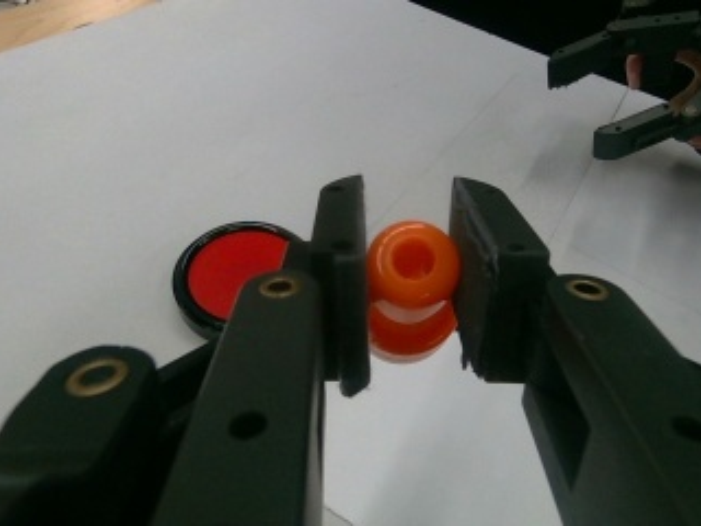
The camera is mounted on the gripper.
Query: Measure the straight-line distance from the orange stamp at pixel column 410, row 288 to the spot at pixel column 198, row 47.
Result: 359mm
Query: Measure the straight-line distance from the spot at pixel column 511, row 132 to the spot at pixel column 404, row 373.
Result: 229mm
Query: Measure the straight-line distance from the spot at pixel column 415, row 253 to the spot at pixel column 616, row 163.
Result: 318mm
Query: Measure the straight-line distance from the spot at pixel column 406, row 176 to the spot at pixel column 325, row 235.
Result: 232mm
